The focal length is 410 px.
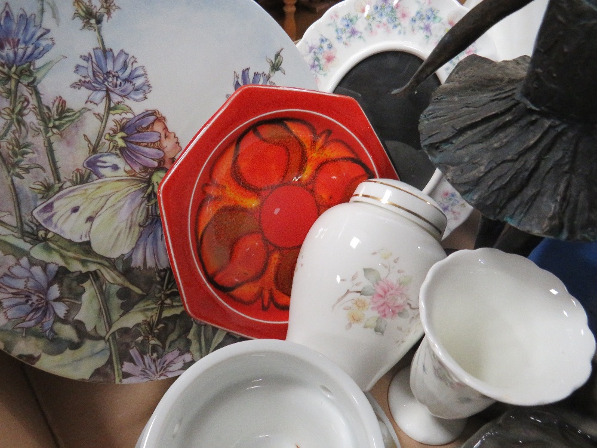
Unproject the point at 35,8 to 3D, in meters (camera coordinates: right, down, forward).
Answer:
(-0.19, -0.16, 0.30)

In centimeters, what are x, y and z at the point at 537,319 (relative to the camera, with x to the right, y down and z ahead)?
(14, 6, 25)

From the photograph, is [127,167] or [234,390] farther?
[127,167]

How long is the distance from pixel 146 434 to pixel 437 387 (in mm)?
173

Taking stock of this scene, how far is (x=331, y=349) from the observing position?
0.31 meters

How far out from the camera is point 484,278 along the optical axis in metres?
0.26

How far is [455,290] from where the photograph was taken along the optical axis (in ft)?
0.86

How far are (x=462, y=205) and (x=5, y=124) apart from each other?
0.41m

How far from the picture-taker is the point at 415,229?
299 mm

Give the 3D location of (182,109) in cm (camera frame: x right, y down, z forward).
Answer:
(-10, -10, 36)

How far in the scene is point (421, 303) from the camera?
0.23m

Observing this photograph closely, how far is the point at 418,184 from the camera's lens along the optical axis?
0.44 m

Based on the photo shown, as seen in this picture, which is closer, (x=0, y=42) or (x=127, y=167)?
(x=0, y=42)

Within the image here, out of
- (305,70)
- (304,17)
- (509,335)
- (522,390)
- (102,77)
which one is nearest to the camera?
(522,390)

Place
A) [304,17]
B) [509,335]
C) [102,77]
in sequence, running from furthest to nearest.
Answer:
1. [304,17]
2. [102,77]
3. [509,335]

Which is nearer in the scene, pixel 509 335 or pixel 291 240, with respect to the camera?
pixel 509 335

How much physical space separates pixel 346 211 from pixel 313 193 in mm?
80

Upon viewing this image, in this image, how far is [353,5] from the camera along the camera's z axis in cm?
46

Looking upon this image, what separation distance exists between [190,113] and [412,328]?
26 centimetres

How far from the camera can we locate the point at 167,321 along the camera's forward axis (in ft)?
1.21

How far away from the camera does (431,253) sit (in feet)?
0.99

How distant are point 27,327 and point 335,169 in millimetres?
283

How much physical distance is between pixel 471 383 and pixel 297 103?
0.86 ft
